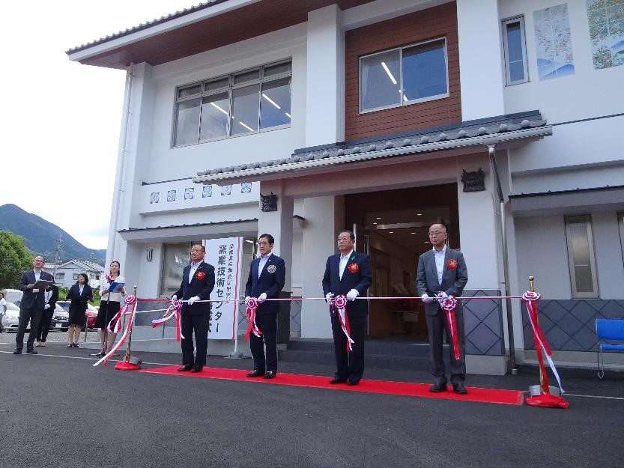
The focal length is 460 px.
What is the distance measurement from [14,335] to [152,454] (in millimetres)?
14887

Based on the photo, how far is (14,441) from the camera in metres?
2.52

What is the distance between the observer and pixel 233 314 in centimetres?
766

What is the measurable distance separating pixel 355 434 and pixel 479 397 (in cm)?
182

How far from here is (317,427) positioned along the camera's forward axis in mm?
2898

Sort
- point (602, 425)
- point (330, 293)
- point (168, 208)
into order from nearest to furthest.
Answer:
point (602, 425) < point (330, 293) < point (168, 208)

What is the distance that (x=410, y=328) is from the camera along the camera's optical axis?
10.8 m

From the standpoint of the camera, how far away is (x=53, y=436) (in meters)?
2.62

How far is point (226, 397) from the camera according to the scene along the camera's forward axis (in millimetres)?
3873

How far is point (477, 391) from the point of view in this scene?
14.5 feet

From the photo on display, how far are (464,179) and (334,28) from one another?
4463 millimetres

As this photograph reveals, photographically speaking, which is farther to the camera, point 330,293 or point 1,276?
point 1,276

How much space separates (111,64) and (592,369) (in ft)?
38.6

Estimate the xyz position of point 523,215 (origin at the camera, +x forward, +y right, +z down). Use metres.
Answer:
(7.06, 3.25, -0.29)

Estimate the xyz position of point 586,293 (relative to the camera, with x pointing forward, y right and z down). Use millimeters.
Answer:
(6766, 4047, 882)

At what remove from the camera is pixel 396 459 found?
2.32 metres

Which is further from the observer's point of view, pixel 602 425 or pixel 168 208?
pixel 168 208

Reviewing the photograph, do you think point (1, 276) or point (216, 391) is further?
point (1, 276)

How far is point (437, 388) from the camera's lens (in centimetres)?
434

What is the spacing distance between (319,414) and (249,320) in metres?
2.28

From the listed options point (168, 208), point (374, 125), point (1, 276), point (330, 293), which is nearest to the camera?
point (330, 293)

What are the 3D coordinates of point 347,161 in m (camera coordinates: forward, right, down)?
(6.57, 0.50, -1.04)

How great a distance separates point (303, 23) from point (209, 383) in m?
7.82
